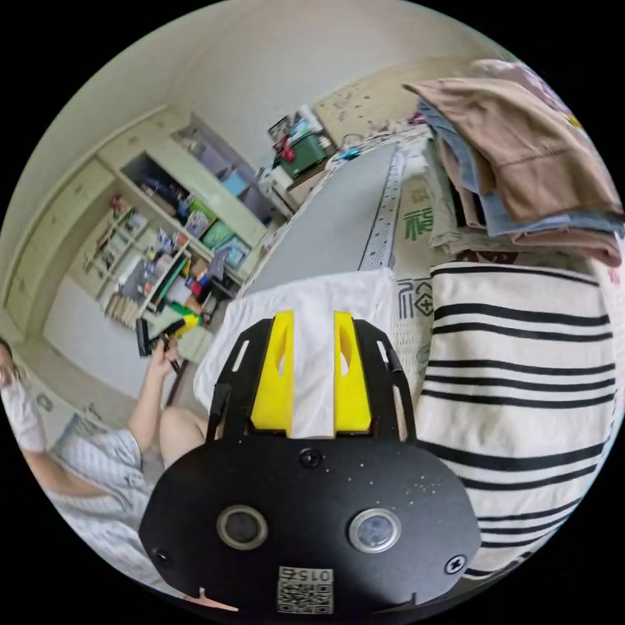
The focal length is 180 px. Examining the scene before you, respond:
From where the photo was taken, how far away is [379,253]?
369 millimetres

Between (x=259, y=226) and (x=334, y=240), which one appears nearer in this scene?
(x=334, y=240)

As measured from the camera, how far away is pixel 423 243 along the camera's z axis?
1.045ft

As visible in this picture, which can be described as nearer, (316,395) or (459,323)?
(459,323)

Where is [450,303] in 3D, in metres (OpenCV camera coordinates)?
(0.178, -0.015, 0.195)

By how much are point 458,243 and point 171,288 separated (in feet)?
9.086

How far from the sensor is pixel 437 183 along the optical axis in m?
0.301

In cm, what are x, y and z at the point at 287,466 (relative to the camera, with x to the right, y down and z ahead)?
(-0.6, 4.3, 4.1)

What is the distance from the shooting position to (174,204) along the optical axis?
1716 mm

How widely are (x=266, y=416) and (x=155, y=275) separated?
2.563m

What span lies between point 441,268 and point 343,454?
276 millimetres

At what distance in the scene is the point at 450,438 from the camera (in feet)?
0.427

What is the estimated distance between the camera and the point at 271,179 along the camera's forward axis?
5.833 feet

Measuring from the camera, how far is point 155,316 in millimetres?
1725

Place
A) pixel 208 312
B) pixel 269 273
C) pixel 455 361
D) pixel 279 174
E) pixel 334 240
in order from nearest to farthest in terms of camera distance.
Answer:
pixel 455 361 → pixel 334 240 → pixel 269 273 → pixel 279 174 → pixel 208 312

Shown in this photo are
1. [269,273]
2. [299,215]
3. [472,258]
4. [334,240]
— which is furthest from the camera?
[299,215]

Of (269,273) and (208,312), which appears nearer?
(269,273)

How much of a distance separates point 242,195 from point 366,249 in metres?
3.010

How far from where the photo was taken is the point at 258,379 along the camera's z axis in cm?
7.4

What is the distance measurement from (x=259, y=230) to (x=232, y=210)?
21.27 inches

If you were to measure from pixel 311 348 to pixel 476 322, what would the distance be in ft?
0.875

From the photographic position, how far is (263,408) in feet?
0.207

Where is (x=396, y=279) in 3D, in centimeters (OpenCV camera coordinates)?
(15.9, -6.6, 31.6)
